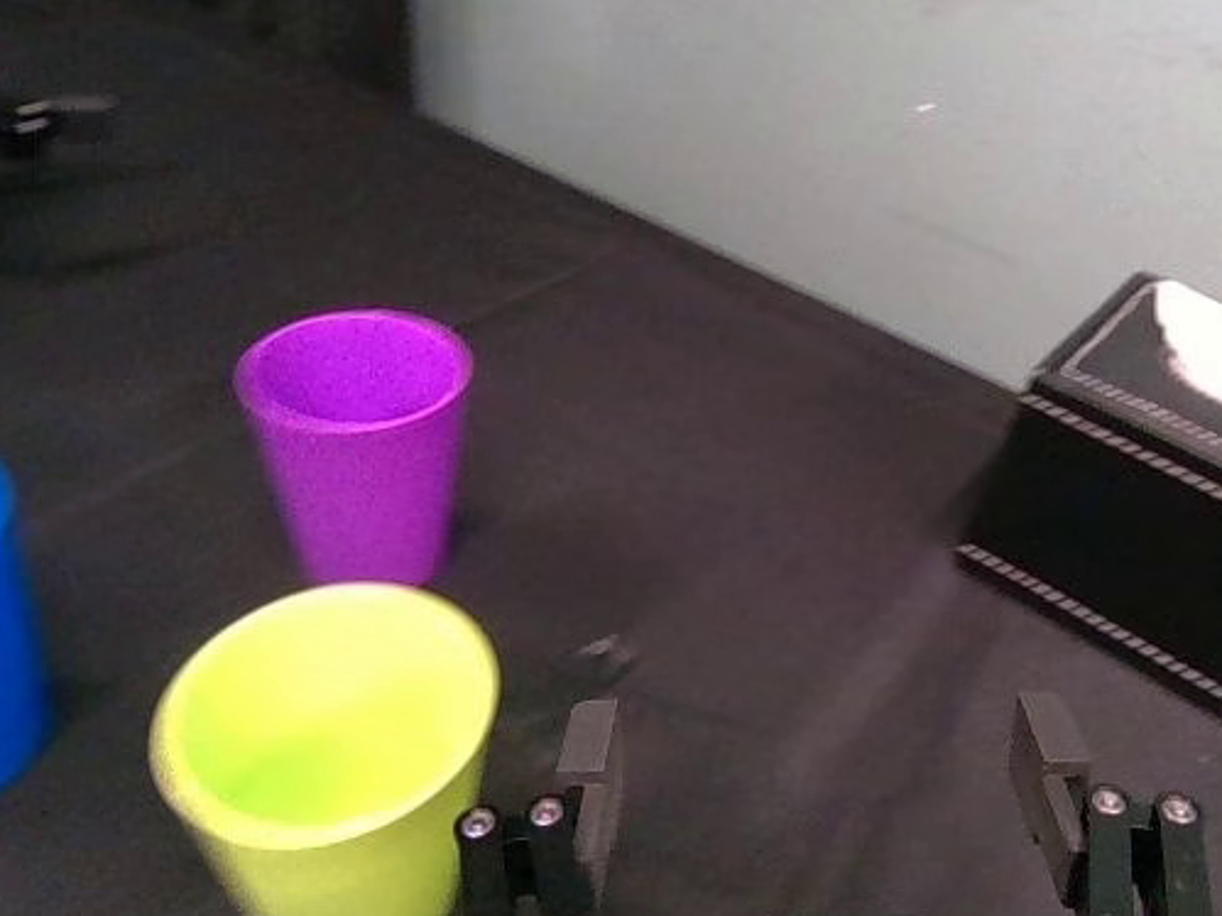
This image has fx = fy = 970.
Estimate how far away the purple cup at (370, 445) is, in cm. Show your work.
Real size ≈ 5.8 cm
Edge pixels: (261, 443), (461, 448)
Size in the image = √((461 − 261)² + (448 − 443)²) = 200 px
Distance = focal length × real size ÷ size in the image = 970 × 5.8 ÷ 200 = 28.1 cm
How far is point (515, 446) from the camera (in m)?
0.402
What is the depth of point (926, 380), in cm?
50.0
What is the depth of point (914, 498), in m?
0.421
